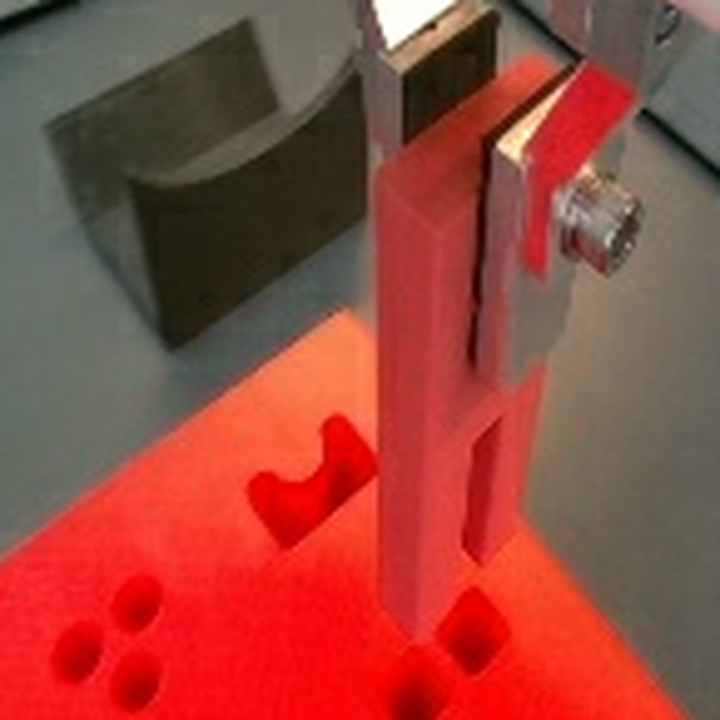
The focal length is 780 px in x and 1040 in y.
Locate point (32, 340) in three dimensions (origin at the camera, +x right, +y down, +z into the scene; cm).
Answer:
(-14.9, -0.6, 37.1)

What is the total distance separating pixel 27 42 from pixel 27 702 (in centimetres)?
35.9

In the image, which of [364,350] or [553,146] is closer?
[553,146]

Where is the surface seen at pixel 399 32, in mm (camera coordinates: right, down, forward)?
(6, -38, 123)

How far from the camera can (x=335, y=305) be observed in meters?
0.382

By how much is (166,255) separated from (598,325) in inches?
7.93

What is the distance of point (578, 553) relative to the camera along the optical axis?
1.015 feet

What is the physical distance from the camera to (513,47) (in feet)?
1.630

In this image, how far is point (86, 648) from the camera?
244 millimetres

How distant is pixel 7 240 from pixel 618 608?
32.0cm

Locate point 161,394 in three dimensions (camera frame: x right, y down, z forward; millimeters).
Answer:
(-87, 12, 354)

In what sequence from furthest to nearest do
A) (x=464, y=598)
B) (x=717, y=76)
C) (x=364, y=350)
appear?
(x=717, y=76) > (x=364, y=350) > (x=464, y=598)

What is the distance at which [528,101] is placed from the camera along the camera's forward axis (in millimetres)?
128

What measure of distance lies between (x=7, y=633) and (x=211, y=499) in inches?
2.68

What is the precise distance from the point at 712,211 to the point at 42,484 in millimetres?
351

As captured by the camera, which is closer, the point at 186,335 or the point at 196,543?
the point at 196,543

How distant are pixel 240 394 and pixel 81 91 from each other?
0.818ft

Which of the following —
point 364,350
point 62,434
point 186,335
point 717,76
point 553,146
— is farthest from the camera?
point 717,76

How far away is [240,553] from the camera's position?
254 millimetres

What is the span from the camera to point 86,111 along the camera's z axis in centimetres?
39.9

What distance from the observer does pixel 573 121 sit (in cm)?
10.8

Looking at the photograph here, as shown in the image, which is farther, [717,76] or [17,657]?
[717,76]

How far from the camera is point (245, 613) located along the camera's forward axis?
0.242 meters
